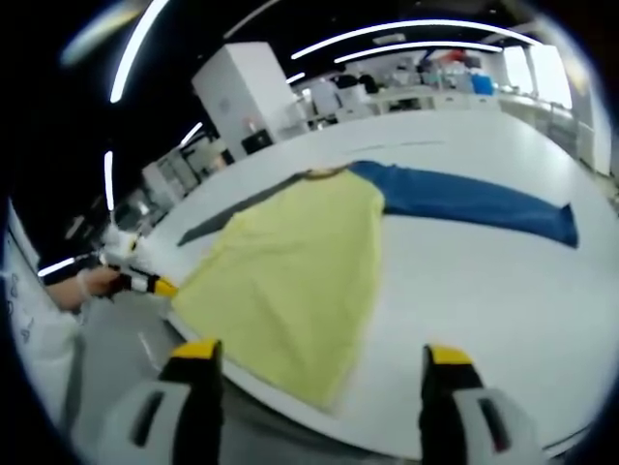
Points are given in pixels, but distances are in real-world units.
- What's the straight distance from pixel <445, 134> over to pixel <309, 336>? Use a full sentence.
- The vector from pixel <445, 134> to pixel <309, 336> has a length of 59.9 centimeters.
- What's the straight distance from pixel <244, 140> over to pixel <362, 217>? Use a full sentence.
- The vector from pixel <244, 140> to pixel <362, 217> has a length of 287.3 centimeters.
- What's the straight distance from pixel <161, 297> over to pixel <419, 276>? Use a full sentence.
- The vector from pixel <161, 297> to pixel <419, 276> has a length of 49.6 centimeters.
- Compare the depth of pixel <244, 140> and pixel <362, 217>. Which is farther? Use a full sentence.
- When pixel <244, 140> and pixel <362, 217> are compared by camera distance, the farther is pixel <244, 140>.
- Checking: how far is pixel <161, 297> from my camera right now? Use a full sentence.
- From the lens, pixel <161, 297> is about 35.2 centimeters away.
- I need to know: is pixel <445, 134> nearer the camera than pixel <419, 276> is? Return a boolean.
- false
- Which of pixel <244, 273> and pixel <309, 336> is at the front, depth-wise? Use a full sentence.
- When pixel <244, 273> and pixel <309, 336> are compared by distance to the camera, the closer is pixel <309, 336>.
